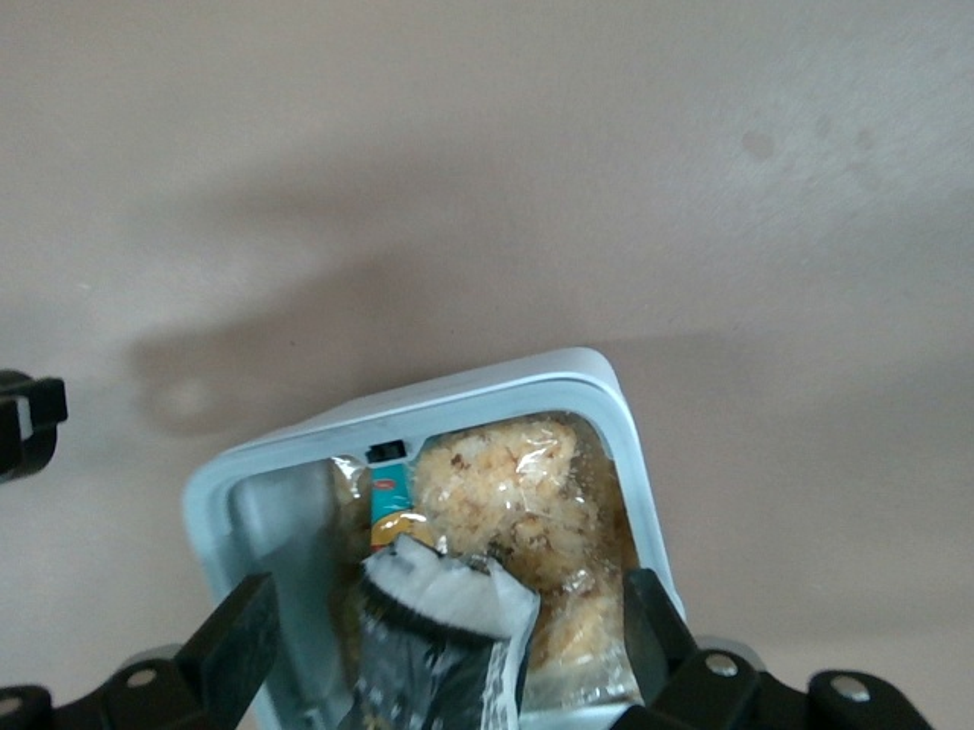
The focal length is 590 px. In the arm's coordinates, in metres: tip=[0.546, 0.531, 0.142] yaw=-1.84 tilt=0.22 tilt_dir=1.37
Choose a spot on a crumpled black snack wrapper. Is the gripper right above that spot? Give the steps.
Crumpled black snack wrapper: pixel (434, 647)
Going straight down, the gripper lands at: (480, 531)
Gap right in the picture ~ -0.006 m
Gap up in the picture ~ -0.022 m
Picture right, in the arm's axes = (cos(yaw), sin(yaw)) = (cos(-1.84), sin(-1.84)) = (-0.266, -0.964)
Picture up, in the arm's axes = (-sin(yaw), cos(yaw)) = (0.964, -0.266)
Move = gap right * picture right + gap up * picture up = -0.006 * (-0.266, -0.964) + (-0.022) * (0.964, -0.266) = (-0.020, 0.012) m
Target = tip + move = (0.546, 0.531) + (-0.020, 0.012) = (0.526, 0.543) m
Length of the move = sqrt((-0.020)**2 + 0.012**2) = 0.023 m
Lined up (within 0.02 m)? 0.023 >= 0.02, so no
